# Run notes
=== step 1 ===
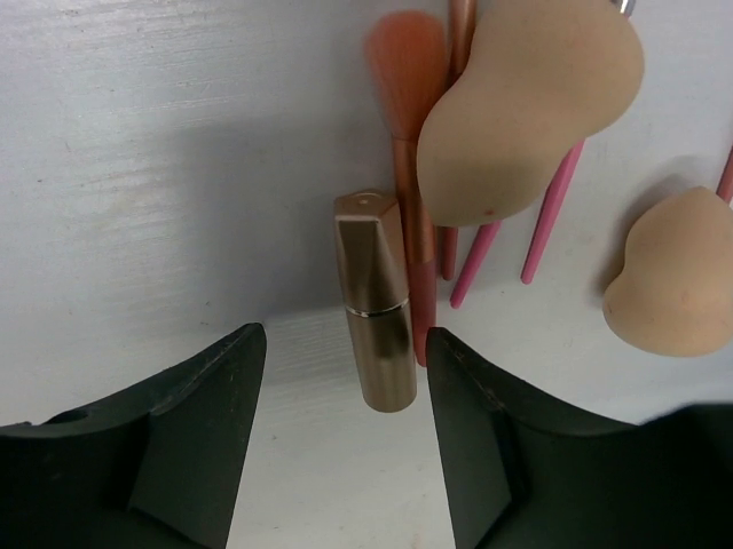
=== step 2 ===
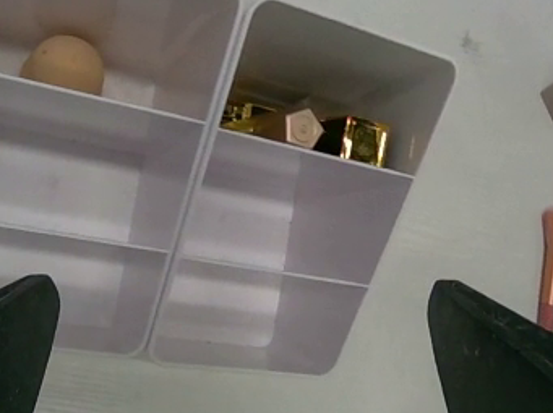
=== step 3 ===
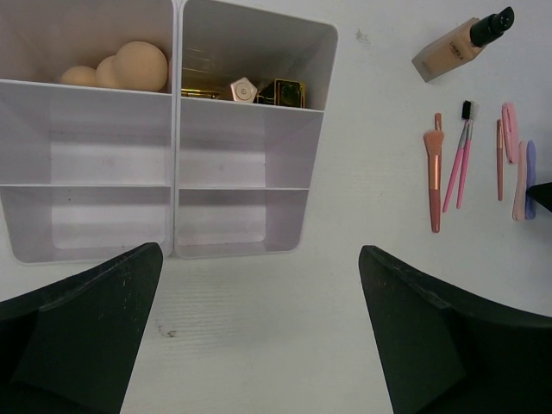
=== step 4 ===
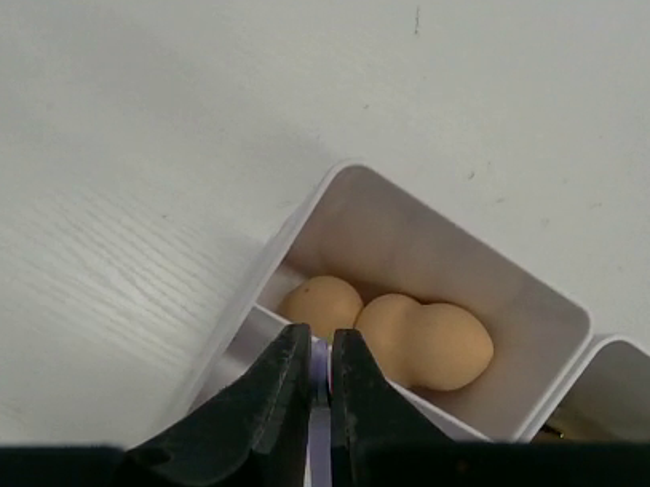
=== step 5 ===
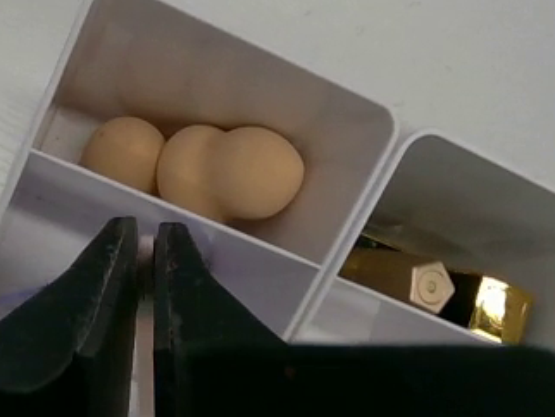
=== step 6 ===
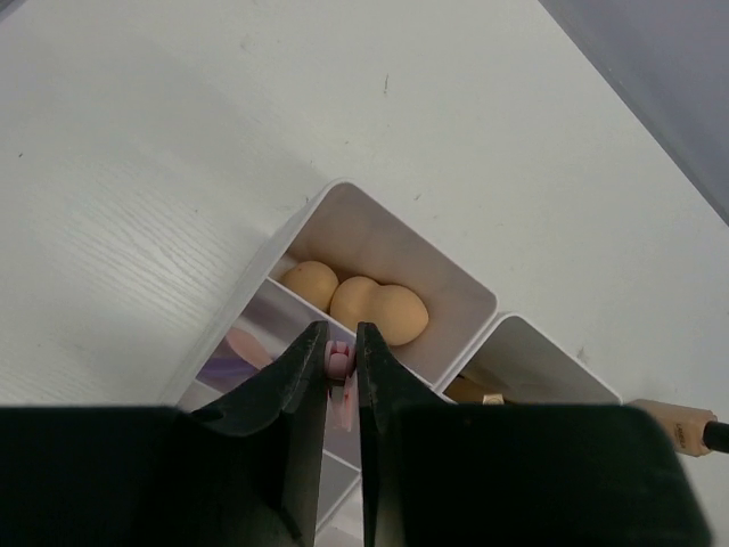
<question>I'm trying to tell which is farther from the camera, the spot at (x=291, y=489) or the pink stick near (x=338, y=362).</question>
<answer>The pink stick near (x=338, y=362)</answer>
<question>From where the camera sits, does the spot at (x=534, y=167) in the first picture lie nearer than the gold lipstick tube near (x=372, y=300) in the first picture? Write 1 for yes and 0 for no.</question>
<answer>1</answer>
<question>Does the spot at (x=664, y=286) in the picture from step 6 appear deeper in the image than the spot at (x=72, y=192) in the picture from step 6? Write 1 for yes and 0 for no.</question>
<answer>1</answer>
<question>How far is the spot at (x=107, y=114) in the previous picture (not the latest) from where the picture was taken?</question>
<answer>About 276 mm</answer>
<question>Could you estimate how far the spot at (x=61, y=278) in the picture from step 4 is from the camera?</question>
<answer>About 274 mm</answer>
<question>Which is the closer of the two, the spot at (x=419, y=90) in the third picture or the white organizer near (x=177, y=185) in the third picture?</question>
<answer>The white organizer near (x=177, y=185) in the third picture</answer>
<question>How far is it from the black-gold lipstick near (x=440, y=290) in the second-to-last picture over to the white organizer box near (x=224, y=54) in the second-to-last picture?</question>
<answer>About 106 mm</answer>
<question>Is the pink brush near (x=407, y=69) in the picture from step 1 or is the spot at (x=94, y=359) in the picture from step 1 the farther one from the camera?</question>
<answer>The spot at (x=94, y=359) in the picture from step 1</answer>
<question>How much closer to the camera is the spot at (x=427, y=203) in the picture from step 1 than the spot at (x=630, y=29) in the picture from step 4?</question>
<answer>279 mm</answer>
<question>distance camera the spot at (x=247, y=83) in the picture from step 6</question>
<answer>About 298 mm</answer>
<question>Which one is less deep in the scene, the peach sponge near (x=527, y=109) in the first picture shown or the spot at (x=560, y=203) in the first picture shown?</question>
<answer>The peach sponge near (x=527, y=109) in the first picture shown</answer>
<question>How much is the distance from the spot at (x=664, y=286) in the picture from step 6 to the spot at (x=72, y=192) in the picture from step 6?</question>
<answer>About 528 mm</answer>
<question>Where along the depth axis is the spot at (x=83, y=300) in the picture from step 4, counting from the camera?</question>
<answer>About 275 mm</answer>
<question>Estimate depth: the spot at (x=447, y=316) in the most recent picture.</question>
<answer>About 227 mm</answer>
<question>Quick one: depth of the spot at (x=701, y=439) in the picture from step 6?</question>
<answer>About 358 mm</answer>
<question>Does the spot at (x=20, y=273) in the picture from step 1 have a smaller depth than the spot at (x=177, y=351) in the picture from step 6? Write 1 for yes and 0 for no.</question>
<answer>1</answer>
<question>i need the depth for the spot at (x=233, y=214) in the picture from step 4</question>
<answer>About 299 mm</answer>
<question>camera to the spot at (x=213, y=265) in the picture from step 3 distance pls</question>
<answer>About 309 mm</answer>
